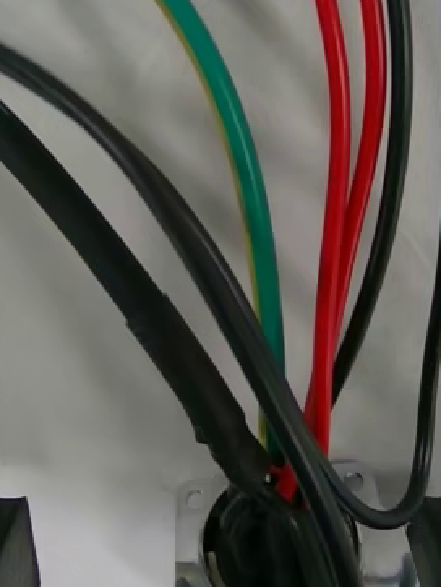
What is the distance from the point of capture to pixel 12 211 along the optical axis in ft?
0.282

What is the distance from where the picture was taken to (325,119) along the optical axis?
2.97 inches

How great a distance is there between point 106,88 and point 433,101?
0.040 m

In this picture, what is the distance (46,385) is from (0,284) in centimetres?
1.7

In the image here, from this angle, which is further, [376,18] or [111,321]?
[111,321]

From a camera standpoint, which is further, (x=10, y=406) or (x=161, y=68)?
(x=10, y=406)

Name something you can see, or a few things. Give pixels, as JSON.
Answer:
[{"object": "green wire", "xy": [198, 54]}]

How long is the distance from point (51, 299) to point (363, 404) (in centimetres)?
4.6

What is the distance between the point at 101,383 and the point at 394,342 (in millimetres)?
42

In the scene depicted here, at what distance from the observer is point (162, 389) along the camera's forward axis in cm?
9.5

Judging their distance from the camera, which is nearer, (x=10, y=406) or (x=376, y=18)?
(x=376, y=18)

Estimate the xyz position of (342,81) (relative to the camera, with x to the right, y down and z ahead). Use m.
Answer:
(0.014, -0.024, 0.070)

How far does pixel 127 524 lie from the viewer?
0.105m

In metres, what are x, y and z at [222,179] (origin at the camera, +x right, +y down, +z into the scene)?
(0.000, -0.015, 0.082)

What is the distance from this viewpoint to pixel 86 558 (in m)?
0.109

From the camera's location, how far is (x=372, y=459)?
9.5 cm

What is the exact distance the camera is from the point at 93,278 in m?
0.089

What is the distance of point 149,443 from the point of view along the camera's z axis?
0.324ft
